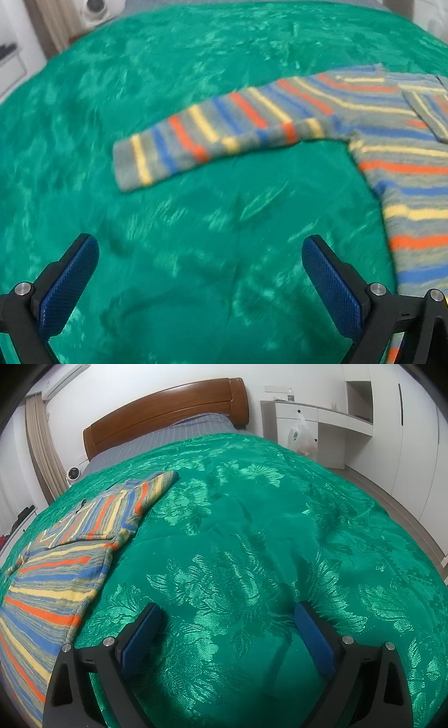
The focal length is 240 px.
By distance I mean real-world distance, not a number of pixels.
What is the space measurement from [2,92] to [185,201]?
1897 mm

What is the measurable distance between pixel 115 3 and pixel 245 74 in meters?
1.853

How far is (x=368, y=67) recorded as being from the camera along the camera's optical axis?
31.1cm

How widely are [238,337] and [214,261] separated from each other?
56 mm

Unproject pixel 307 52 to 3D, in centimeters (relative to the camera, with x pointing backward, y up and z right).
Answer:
(-36.4, 22.2, 15.3)

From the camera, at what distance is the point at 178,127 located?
25.2 cm

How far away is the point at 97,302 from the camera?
14.3 centimetres

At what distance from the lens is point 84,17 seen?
1319 mm

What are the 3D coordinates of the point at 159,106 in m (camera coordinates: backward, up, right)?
(-0.285, 0.094, -0.078)

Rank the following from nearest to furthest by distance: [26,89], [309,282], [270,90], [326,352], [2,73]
[326,352], [309,282], [270,90], [26,89], [2,73]

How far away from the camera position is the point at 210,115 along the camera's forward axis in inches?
10.00

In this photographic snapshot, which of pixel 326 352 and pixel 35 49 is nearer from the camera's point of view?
pixel 326 352

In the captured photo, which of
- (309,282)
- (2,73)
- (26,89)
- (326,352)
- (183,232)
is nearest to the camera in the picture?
(326,352)

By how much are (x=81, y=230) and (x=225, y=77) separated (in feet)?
0.860

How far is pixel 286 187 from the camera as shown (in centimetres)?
19.1

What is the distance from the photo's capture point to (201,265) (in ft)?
0.522

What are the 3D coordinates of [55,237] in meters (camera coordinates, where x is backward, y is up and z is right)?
(-0.176, -0.053, -0.148)

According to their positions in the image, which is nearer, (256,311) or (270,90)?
(256,311)

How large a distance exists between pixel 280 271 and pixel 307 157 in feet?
0.343

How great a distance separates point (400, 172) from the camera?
0.582 feet

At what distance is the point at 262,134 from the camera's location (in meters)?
0.214

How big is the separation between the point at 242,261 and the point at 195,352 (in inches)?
2.73

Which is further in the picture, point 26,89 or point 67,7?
point 67,7
